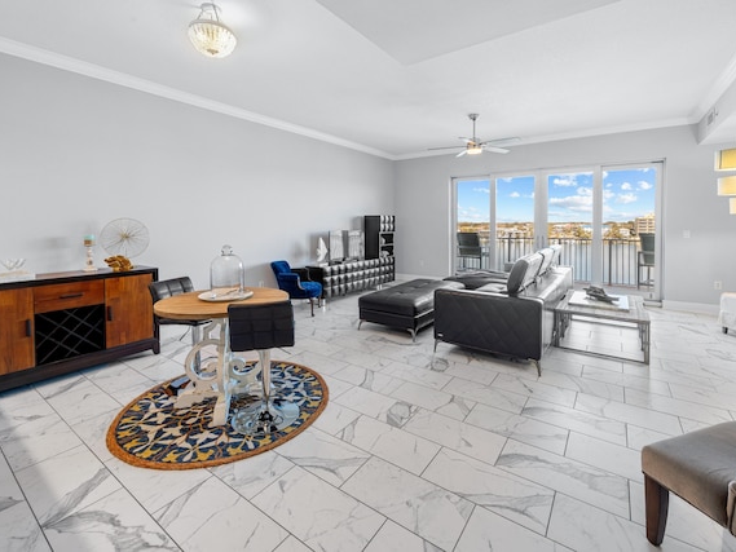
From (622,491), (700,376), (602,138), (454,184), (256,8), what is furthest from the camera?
(454,184)

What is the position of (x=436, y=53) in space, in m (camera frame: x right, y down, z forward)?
(0.52, -1.67, 2.72)

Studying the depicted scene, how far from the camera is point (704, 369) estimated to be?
321cm

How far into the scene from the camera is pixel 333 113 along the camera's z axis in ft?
16.6

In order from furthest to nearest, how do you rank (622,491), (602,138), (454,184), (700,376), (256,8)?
(454,184) → (602,138) → (700,376) → (256,8) → (622,491)

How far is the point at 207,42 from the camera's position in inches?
101

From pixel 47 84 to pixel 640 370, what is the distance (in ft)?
19.7

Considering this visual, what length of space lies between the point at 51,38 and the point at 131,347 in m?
2.73

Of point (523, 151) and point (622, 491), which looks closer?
point (622, 491)

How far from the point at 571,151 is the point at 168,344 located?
6.70m

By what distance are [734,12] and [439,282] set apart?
12.0 ft

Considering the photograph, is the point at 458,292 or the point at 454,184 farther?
the point at 454,184

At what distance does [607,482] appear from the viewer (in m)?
1.82

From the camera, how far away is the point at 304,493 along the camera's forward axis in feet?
5.94

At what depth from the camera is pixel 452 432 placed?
7.56ft

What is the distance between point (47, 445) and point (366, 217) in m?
5.80

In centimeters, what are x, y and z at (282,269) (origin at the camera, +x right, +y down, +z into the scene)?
(-126, -10, 546)

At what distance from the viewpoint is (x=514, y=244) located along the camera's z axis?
7291mm

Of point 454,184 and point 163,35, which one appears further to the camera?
point 454,184

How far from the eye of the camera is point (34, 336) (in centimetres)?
303

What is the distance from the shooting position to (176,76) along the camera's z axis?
3.88m

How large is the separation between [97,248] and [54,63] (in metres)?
1.72

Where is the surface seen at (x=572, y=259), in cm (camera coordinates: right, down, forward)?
(395, -33, 692)
